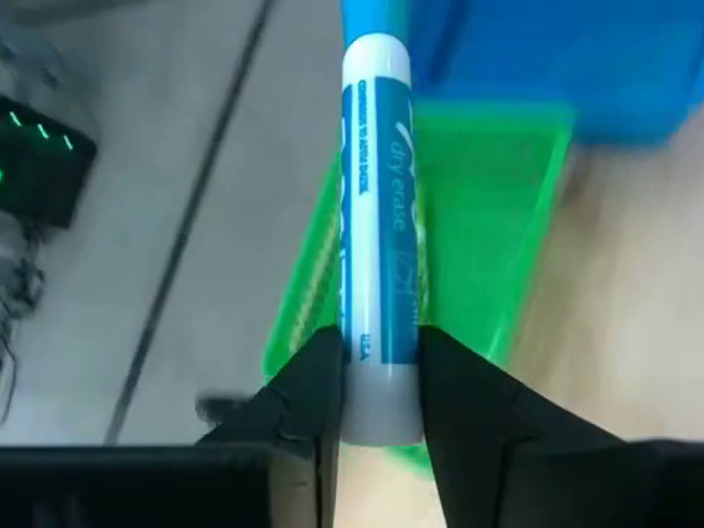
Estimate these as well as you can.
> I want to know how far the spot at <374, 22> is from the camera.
0.12 meters
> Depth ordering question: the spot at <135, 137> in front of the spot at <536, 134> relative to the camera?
no
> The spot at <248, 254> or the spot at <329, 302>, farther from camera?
the spot at <248, 254>
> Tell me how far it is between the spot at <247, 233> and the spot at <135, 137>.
1.00 meters
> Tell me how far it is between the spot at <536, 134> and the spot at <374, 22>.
0.11 meters
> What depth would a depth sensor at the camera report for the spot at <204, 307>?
1.65 meters
